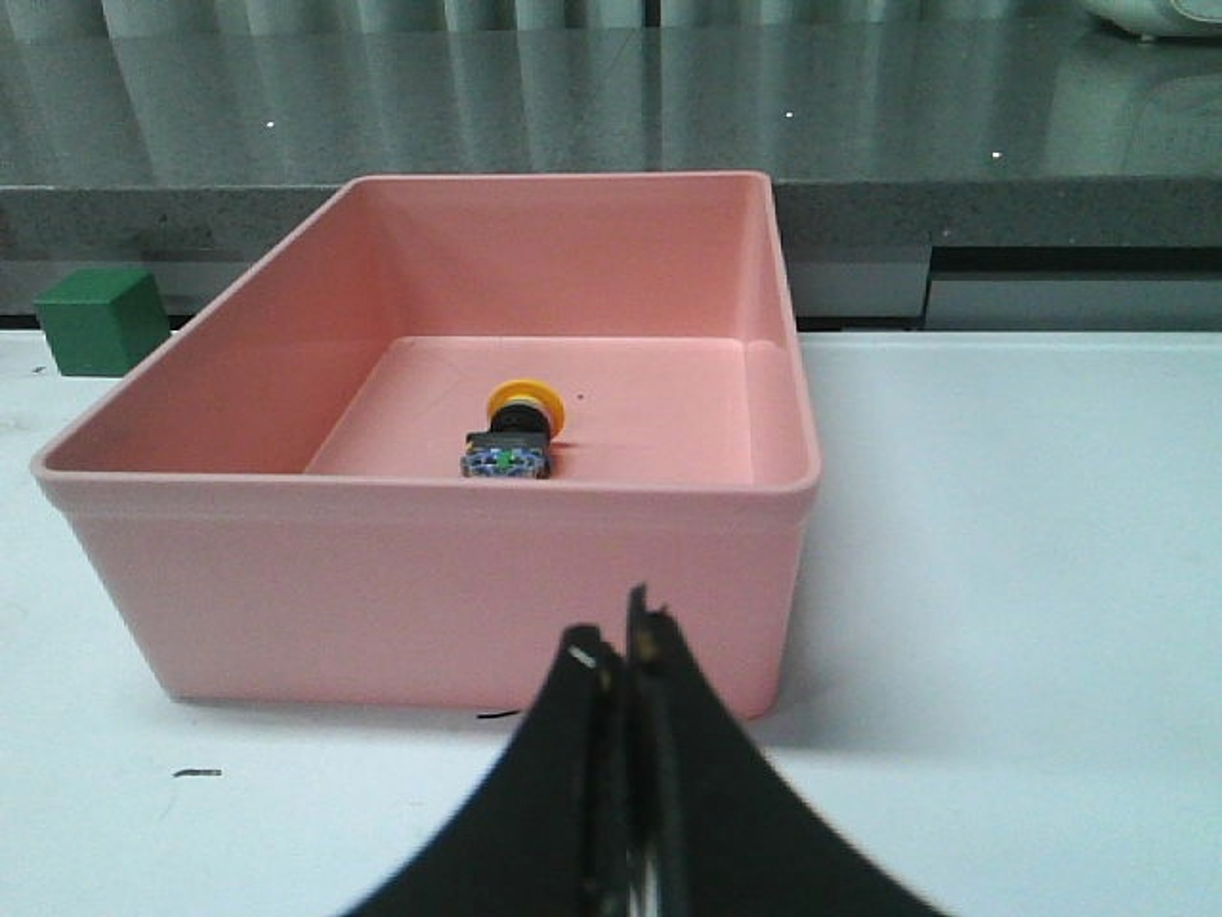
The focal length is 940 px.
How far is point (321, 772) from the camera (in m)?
0.319
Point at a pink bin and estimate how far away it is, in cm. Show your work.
Pixel: (440, 554)
Endpoints: (50, 445), (818, 445)
Size in pixels = 818 - 50 = 768 px
True size ≈ 24.3 cm
Distance from the camera = focal length * true size / size in pixels = 940 * 24.3 / 768 = 29.7 cm
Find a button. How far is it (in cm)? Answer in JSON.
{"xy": [512, 432], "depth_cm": 43.5}
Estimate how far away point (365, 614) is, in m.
0.311
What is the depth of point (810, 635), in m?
0.365
